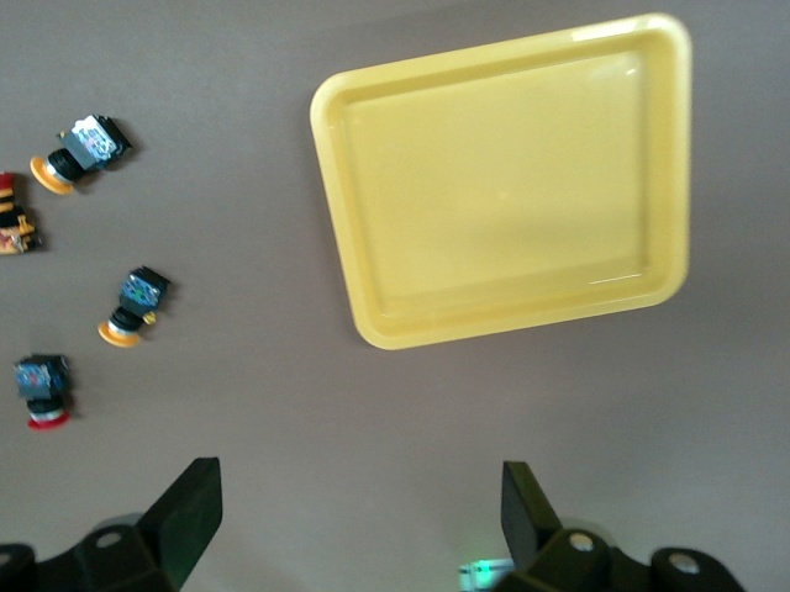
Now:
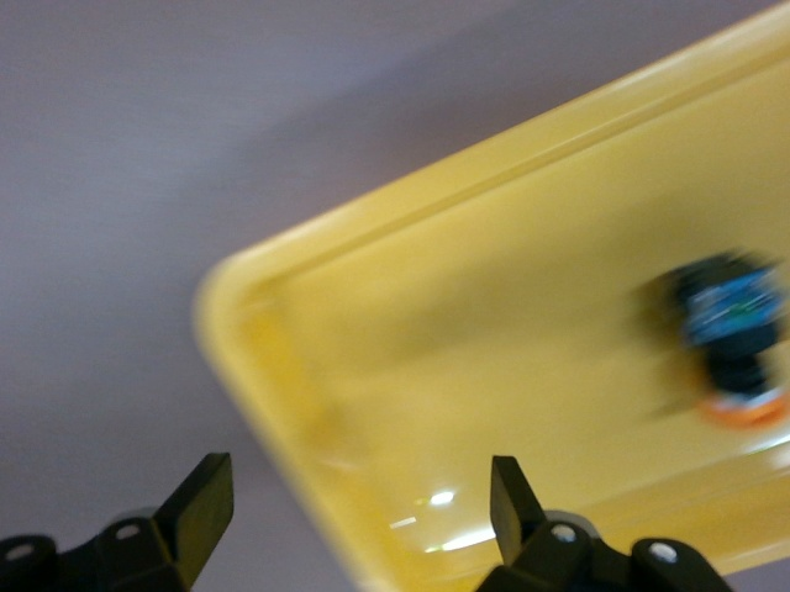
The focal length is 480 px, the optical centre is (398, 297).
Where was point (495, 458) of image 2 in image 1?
on the gripper
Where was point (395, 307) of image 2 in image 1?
[395, 132]
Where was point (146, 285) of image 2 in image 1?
[267, 84]
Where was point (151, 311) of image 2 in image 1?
[264, 100]
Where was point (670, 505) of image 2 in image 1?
[515, 294]
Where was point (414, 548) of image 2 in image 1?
[369, 284]
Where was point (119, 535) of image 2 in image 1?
on the gripper
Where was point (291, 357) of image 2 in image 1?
[335, 143]
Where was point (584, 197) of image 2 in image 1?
[501, 98]
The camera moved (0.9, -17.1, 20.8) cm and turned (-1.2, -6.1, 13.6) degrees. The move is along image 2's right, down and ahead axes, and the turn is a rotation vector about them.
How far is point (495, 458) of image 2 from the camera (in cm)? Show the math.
In image 1: it moves with the camera, so can't triangulate
Estimated depth ~ 14.5 cm
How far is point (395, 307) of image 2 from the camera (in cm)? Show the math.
In image 1: (395, 132)
Lens distortion: small
With the camera's turn undone = (395, 132) rotated by (1.2, 6.1, -13.6) degrees = (406, 120)
Parallax in y = 120 - 307 = -187 px
Pixels from centre = 120 - 297 = -177 px
Depth = (focal length * move down - pixels from centre * move ahead) / parallax = (480 * (-17.1) - (-177) * 20.8) / (-187) = (-8208 - (-3681.6)) / (-187) = -4526.4 / (-187) = 24.2 cm
